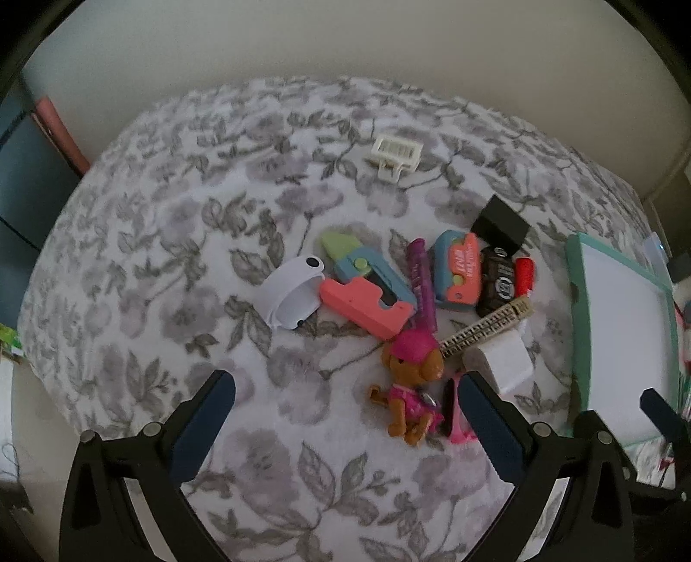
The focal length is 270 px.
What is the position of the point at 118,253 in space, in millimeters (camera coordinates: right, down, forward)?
(-295, -56, 252)

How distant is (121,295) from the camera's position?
230 millimetres

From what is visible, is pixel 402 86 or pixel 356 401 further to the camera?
pixel 402 86

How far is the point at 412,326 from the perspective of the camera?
0.665 feet

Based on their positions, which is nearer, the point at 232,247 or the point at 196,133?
the point at 232,247

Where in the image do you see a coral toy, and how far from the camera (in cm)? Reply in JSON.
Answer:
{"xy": [365, 304], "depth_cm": 19.5}

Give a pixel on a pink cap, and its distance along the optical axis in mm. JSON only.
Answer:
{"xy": [414, 346], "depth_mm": 170}

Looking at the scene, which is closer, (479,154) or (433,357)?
(433,357)

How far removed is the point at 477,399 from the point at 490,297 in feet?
0.421

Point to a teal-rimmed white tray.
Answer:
(622,333)

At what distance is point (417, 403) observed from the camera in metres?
0.167

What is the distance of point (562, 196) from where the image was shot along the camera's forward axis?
0.249 meters

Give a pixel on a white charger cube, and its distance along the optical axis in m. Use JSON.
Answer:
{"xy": [503, 361], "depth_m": 0.154}

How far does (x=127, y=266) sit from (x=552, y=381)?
0.476 metres

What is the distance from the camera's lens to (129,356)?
0.204 meters

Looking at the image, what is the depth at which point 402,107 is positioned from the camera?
32.0cm

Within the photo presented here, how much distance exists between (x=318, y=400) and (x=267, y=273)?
0.116 metres

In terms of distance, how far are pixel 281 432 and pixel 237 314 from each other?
10.5cm

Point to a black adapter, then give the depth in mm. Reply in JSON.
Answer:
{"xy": [498, 225], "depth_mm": 208}

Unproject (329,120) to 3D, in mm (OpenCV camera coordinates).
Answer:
(-20, -244, 310)

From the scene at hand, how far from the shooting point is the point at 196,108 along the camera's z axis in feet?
1.227

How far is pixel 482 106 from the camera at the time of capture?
1.075 feet

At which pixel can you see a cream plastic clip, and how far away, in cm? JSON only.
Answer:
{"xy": [395, 154], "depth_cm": 25.0}
